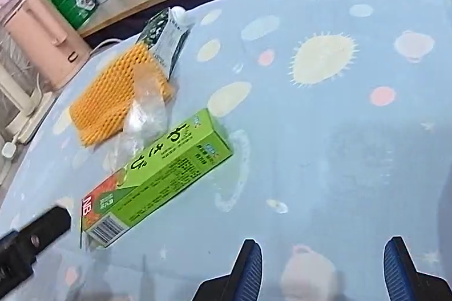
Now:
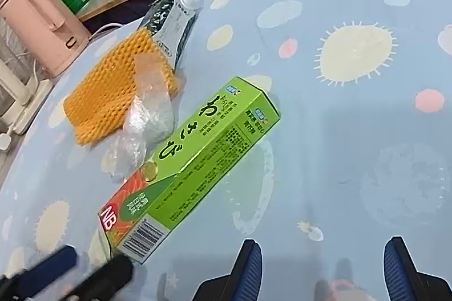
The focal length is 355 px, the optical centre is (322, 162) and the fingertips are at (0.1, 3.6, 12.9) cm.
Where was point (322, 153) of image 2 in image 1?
[290, 143]
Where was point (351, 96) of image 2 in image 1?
[316, 95]
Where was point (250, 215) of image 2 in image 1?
[229, 196]
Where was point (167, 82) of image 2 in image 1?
[161, 89]
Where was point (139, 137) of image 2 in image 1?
[137, 136]
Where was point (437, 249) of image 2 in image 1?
[382, 217]
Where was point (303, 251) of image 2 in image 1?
[270, 222]
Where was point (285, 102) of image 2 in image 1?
[261, 103]
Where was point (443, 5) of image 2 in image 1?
[402, 14]
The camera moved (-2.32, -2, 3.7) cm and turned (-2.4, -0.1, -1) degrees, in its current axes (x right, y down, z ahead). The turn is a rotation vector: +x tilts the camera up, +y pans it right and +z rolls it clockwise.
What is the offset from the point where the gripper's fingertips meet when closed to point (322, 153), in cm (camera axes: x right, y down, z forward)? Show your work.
Match in image 1: (290, 143)
Lens distortion: small
With the camera's turn undone = (290, 143) rotated by (2.4, 0.1, 1) degrees = (291, 127)
Shift in x = 291 - 322 = -31 px
Pixels from centre = 291 - 322 = -31 px
Depth = (focal length * move right - pixels from centre * move ahead) / shift = (355 * (-2.32) - (-31) * 3.7) / (-31) = (-823.6 - (-114.7)) / (-31) = -708.9 / (-31) = 22.9 cm
Right of the camera = (x - centre x) * depth / focal length = (322 - 322) * 22.9 / 355 = 0.0 cm
Down from the camera = (y - centre y) * depth / focal length = (153 - 162) * 22.9 / 355 = -0.6 cm
From the fingertips = (right, down, depth) - fingertips = (0.0, -0.6, 22.9) - (0.1, 3.6, 12.9) = (-0.1, -4.2, 10.0) cm
Is that point where the fingertips would close? no
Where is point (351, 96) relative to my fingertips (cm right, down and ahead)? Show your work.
Match in image 1: (316, 95)
Lens distortion: small
With the camera's turn undone = (316, 95) rotated by (2.4, 0.1, 1) degrees = (318, 79)
Shift in x = 318 - 351 = -33 px
Pixels from centre = 318 - 322 = -4 px
Depth = (focal length * move right - pixels from centre * move ahead) / shift = (355 * (-2.32) - (-4) * 3.7) / (-33) = (-823.6 - (-14.8)) / (-33) = -808.8 / (-33) = 24.5 cm
Right of the camera = (x - centre x) * depth / focal length = (351 - 322) * 24.5 / 355 = 2.0 cm
Down from the camera = (y - centre y) * depth / focal length = (96 - 162) * 24.5 / 355 = -4.6 cm
From the fingertips = (right, down, depth) - fingertips = (2.0, -4.6, 24.5) - (0.1, 3.6, 12.9) = (1.9, -8.2, 11.6) cm
Is that point where the fingertips would close? no
